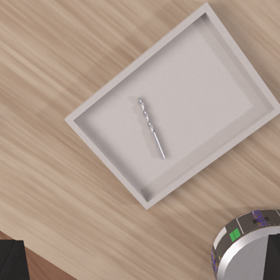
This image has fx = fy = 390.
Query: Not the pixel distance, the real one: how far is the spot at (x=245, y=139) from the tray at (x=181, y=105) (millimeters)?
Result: Around 56 millimeters.
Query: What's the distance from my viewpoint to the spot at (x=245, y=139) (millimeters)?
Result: Close to 289 millimeters.
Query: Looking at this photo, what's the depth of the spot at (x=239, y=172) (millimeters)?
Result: 297 millimeters or so.
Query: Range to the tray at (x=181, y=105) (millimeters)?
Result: 278 millimeters from the camera.
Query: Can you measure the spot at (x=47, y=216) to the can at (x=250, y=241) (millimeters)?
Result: Best guess: 157 millimeters.
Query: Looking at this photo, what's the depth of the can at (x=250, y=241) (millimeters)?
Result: The depth is 277 millimeters.
